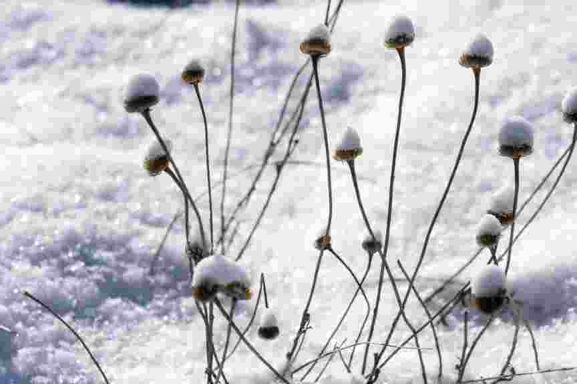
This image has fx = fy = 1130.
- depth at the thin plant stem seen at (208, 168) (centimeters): 70
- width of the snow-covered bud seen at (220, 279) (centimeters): 3
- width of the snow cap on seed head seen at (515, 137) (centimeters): 2
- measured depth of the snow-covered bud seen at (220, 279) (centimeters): 56
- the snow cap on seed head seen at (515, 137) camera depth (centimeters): 66
